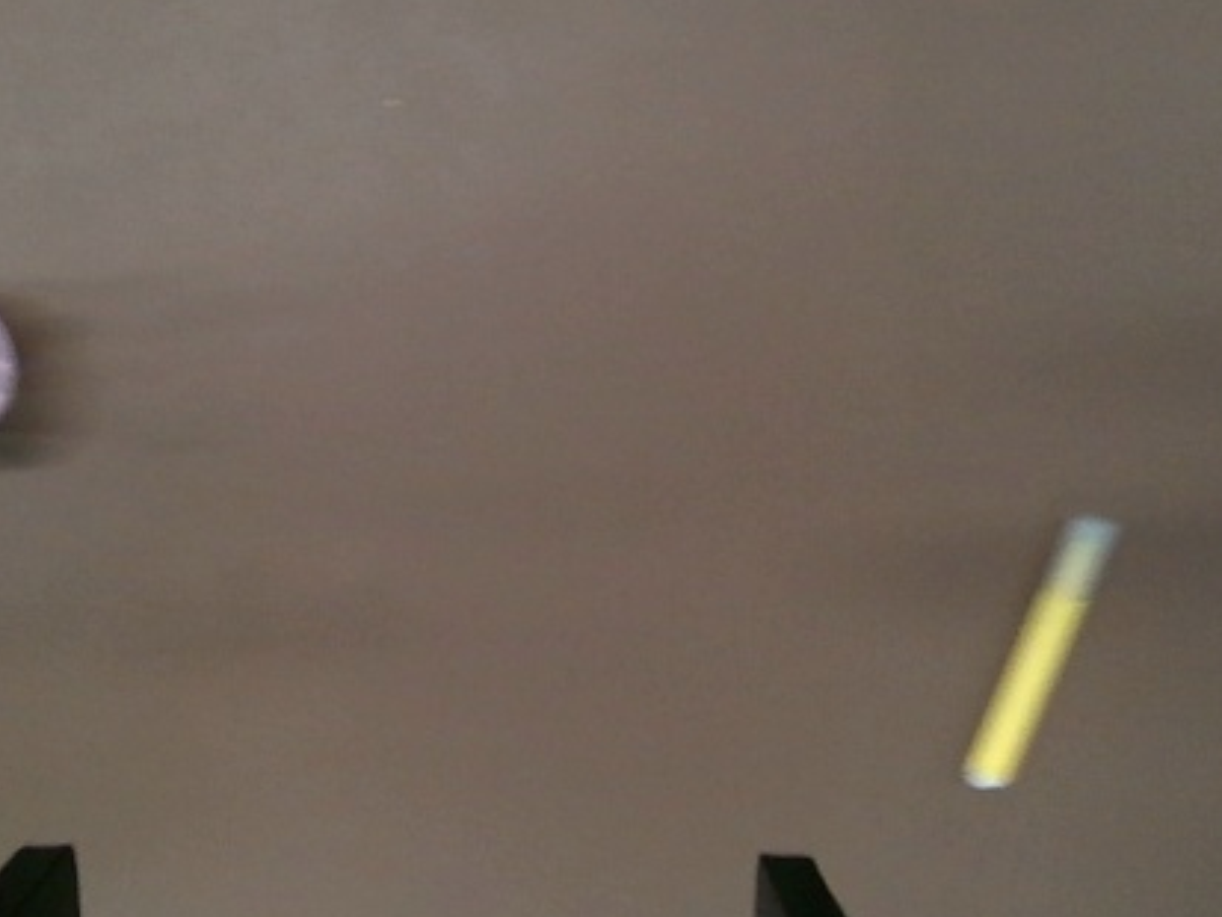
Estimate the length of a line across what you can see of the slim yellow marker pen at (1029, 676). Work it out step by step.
True size ≈ 13.4 cm
Edges: (982, 787), (1096, 520)
Apparent size = √((1096 − 982)² + (787 − 520)²) = 290 px
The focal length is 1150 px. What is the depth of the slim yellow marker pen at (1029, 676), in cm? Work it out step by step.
Depth = focal length × true size / apparent size = 1150 × 13.4 / 290 = 53.1 cm
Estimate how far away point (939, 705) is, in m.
0.525
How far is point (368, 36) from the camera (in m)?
0.516
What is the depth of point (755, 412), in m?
0.513
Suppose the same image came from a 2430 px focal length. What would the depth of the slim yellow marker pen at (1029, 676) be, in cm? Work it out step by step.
Depth = focal length × true size / apparent size = 2430 × 13.4 / 290 = 112.3 cm
